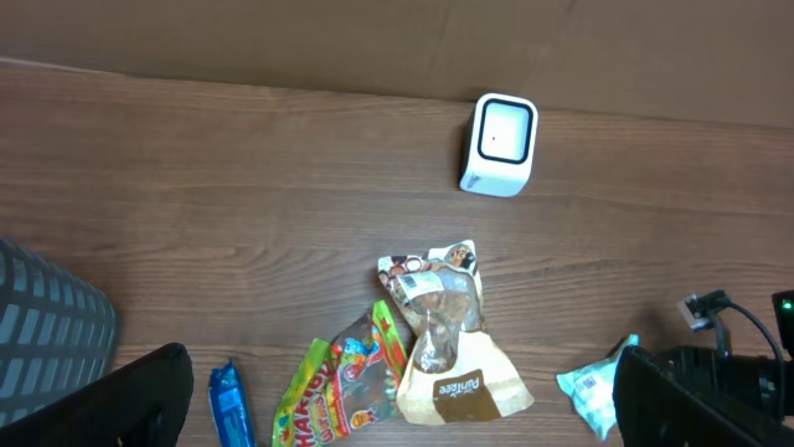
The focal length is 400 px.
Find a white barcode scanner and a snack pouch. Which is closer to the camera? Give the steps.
White barcode scanner: at (503, 123), depth ≈ 55.1 cm
Snack pouch: at (462, 385), depth ≈ 47.5 cm
Compare the depths: 47.5 < 55.1
Answer: snack pouch
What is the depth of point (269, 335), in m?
0.496
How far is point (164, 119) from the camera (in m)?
0.567
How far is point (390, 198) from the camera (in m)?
0.579
